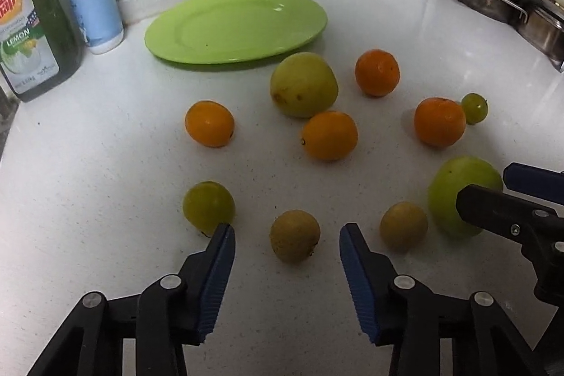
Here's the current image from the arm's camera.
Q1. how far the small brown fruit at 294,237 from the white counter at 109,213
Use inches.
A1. I'd say 5.1 inches.

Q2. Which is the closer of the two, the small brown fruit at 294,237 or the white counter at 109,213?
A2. It looks like the small brown fruit is nearer.

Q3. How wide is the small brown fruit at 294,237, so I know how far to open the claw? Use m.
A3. Looks like 0.025 meters.

